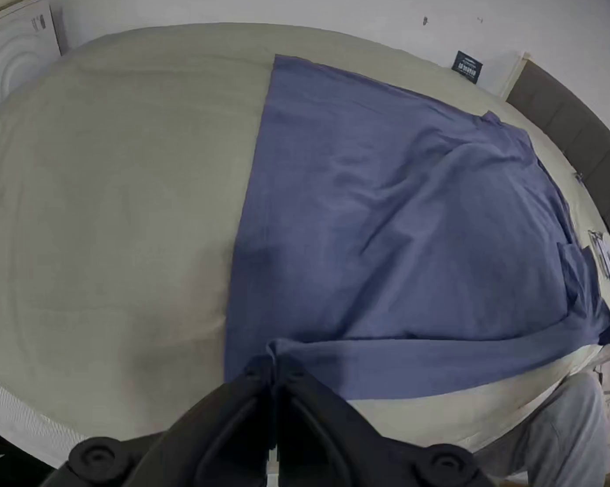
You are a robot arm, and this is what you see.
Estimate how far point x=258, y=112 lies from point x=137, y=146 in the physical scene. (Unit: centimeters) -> 13.0 centimetres
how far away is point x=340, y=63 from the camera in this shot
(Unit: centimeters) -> 41.3 centimetres
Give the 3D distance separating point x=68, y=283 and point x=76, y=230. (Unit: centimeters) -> 4.4 centimetres
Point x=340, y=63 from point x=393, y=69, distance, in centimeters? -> 17.6 centimetres
